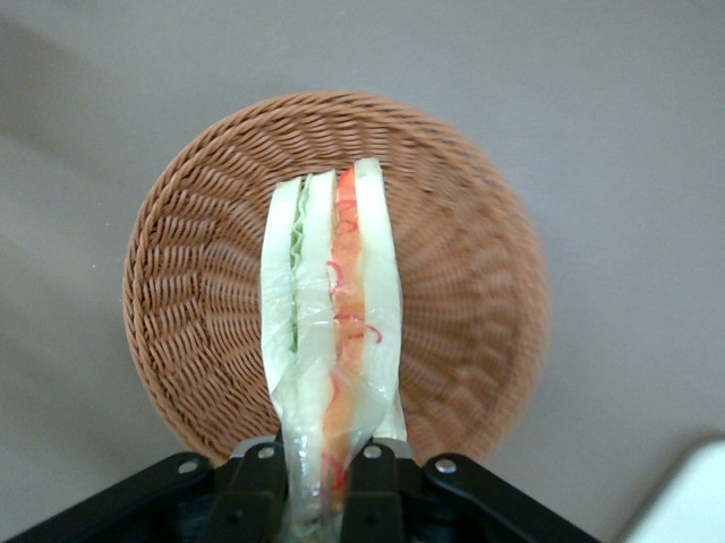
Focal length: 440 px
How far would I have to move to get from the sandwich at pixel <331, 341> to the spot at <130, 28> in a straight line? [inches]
It's about 13.1 inches.
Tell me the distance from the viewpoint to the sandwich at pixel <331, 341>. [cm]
It's 14.9 centimeters away.
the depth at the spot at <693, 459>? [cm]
It's 33.5 centimeters away.
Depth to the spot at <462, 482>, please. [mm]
I'd estimate 102 millimeters.
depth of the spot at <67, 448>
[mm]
It's about 400 millimeters away.
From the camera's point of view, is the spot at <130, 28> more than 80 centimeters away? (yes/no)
no
